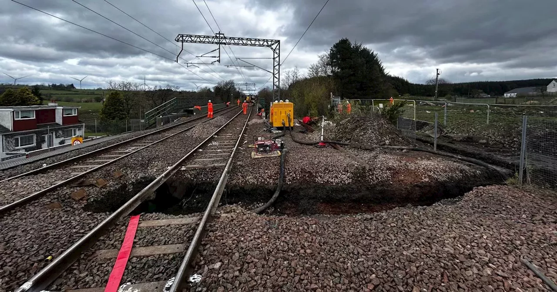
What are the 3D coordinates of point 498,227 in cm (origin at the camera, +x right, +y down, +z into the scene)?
(360, 133, 464)

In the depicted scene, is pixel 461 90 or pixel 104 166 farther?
pixel 461 90

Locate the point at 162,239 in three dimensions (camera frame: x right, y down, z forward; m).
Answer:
(-1.80, 1.45, 4.39)

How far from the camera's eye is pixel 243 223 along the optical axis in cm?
482

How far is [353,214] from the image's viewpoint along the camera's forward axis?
6449mm

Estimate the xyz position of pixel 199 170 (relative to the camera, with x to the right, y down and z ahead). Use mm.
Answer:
(-2373, 748, 8477)

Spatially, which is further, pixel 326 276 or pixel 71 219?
pixel 71 219

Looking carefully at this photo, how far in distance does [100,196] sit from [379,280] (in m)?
6.38

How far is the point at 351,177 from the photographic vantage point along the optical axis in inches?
322

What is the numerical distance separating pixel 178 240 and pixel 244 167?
14.7 ft

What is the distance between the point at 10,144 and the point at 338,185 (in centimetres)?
3301

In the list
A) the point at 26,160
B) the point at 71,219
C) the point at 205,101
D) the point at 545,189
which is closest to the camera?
the point at 71,219

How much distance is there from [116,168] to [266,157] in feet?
15.2

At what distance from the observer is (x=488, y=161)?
10.2 meters

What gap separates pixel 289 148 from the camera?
1148 centimetres

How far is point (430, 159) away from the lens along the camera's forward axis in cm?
992

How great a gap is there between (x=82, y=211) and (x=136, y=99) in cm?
4671

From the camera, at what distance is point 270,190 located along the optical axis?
7.61 meters

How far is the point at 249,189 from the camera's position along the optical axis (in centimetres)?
758

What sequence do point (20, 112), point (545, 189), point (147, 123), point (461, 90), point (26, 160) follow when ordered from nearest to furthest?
point (545, 189), point (26, 160), point (147, 123), point (20, 112), point (461, 90)

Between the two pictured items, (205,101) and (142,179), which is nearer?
(142,179)

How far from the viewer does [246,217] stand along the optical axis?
5.08 m

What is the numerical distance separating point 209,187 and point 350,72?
32502 millimetres
